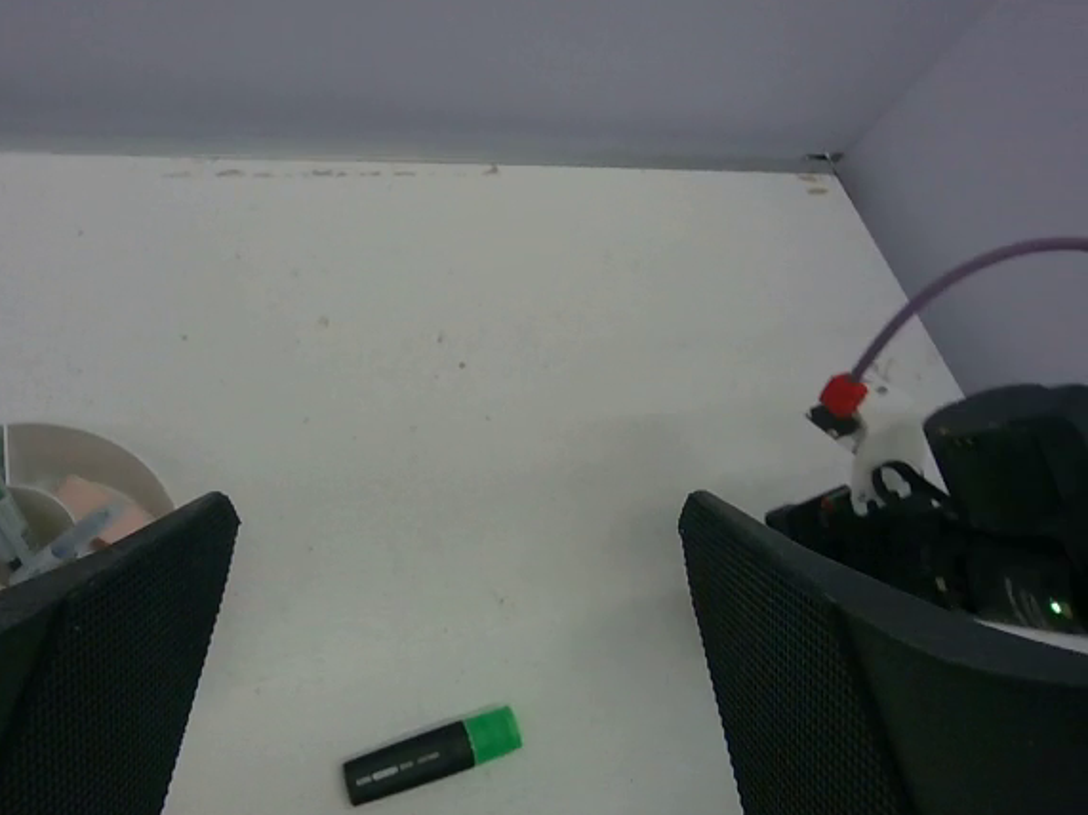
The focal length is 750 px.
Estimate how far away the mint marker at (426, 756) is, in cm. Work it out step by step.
Real span ≈ 10.5 cm
Endpoints: (346, 784), (517, 726)
Span in the image = √((517 - 346)² + (784 - 726)²) = 181 px
Depth = focal length · real span / span in the image = 750 · 10.5 / 181 = 43.5 cm
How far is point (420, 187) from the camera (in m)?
0.642
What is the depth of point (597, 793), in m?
0.461
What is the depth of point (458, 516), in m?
0.515
